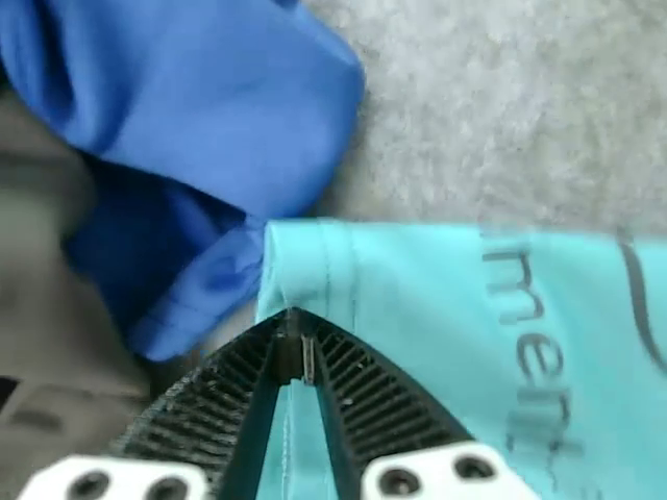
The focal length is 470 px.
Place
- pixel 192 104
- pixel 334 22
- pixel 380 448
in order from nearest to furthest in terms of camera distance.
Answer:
pixel 380 448 < pixel 192 104 < pixel 334 22

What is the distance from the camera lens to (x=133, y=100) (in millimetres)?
101

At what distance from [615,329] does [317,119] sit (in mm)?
89

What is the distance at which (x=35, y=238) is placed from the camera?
0.256 ft

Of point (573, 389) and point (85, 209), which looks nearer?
point (85, 209)

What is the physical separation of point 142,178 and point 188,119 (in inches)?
0.86

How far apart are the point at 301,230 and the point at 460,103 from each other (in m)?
0.054

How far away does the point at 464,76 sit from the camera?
0.124m

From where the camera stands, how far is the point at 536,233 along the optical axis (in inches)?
4.64

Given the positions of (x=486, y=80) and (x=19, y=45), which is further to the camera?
(x=486, y=80)

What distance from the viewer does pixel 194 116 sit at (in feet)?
0.340

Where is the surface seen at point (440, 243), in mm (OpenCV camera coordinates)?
(29, -1, 119)

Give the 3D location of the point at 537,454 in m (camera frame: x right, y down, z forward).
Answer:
(0.055, 0.053, 0.122)

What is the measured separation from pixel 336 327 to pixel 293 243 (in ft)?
0.076

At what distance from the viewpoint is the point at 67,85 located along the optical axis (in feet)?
0.315

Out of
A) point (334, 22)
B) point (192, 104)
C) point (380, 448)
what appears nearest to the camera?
point (380, 448)

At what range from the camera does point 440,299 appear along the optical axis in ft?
0.393

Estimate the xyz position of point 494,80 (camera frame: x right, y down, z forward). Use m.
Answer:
(0.045, -0.043, 0.124)

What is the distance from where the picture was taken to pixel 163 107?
0.103 metres

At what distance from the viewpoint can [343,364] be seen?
0.332ft

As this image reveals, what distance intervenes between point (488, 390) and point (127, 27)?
117 millimetres

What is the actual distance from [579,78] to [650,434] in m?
0.092
